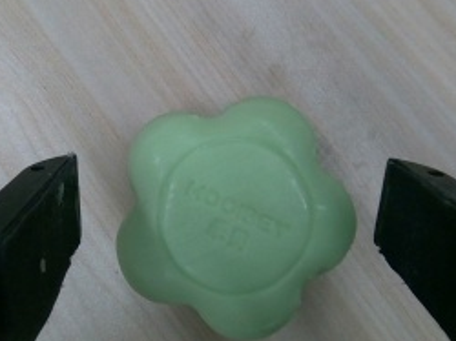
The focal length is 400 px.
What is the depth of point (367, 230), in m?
0.133
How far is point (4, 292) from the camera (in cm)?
6.3
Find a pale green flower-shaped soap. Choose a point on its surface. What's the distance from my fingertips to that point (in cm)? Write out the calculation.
Where the fingertips would meet: pixel (220, 170), depth ~ 11.2 cm
Pale green flower-shaped soap: pixel (239, 227), depth ~ 9.9 cm
Forward = object depth - fingertip depth = 9.9 - 11.2 = -1.3 cm
Right of the fingertips ~ 0.4 cm
Down from the fingertips ~ 1.3 cm
Total distance = sqrt(forward**2 + right**2 + down**2) = sqrt((-1.3)**2 + 0.4**2 + 1.3**2) = 1.9 cm
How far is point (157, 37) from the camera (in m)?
0.138
